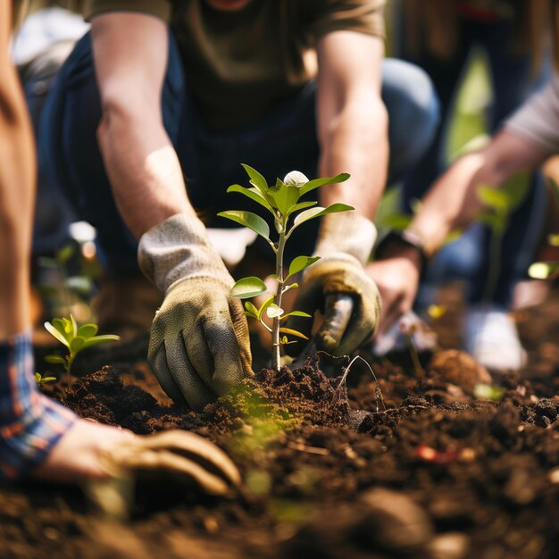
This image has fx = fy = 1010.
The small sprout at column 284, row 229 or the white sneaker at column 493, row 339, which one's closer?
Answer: From the camera's viewpoint, the closer of the white sneaker at column 493, row 339 and the small sprout at column 284, row 229 is the small sprout.
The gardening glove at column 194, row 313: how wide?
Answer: The gardening glove at column 194, row 313 has a width of 0.10m.
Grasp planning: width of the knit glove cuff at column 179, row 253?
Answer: For the knit glove cuff at column 179, row 253, the width is 0.10m.
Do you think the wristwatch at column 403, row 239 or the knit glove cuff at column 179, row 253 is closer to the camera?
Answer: In the depth comparison of the wristwatch at column 403, row 239 and the knit glove cuff at column 179, row 253, the closer one is the knit glove cuff.
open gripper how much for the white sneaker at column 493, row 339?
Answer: The estimated width of the white sneaker at column 493, row 339 is 0.09m.
